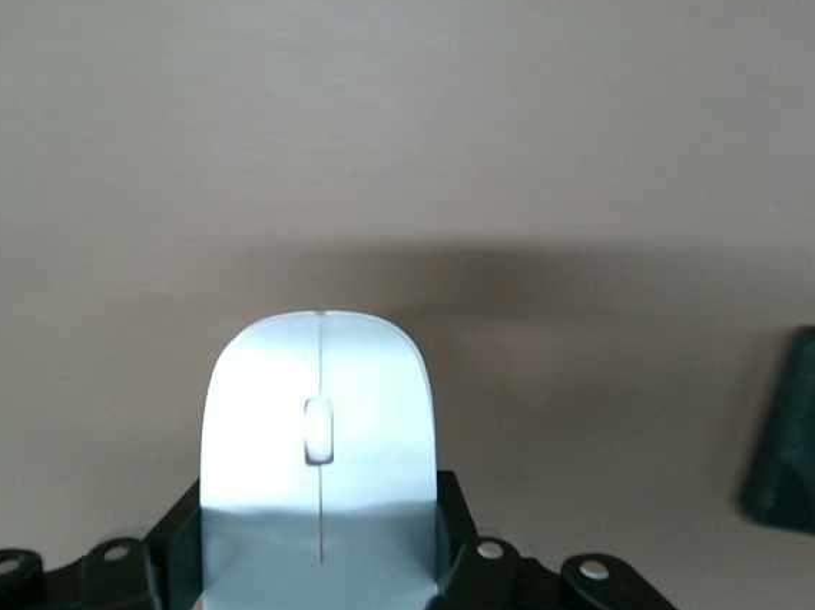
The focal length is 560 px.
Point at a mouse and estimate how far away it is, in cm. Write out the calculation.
Pixel: (320, 438)
Opposite edges: (201, 467), (436, 467)
Apparent size = 436 − 201 = 235 px
Physical size ≈ 5.8 cm
Depth = focal length × physical size / apparent size = 560 × 5.8 / 235 = 13.8 cm
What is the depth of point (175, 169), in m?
0.231
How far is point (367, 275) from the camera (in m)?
0.234
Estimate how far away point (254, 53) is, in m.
0.217
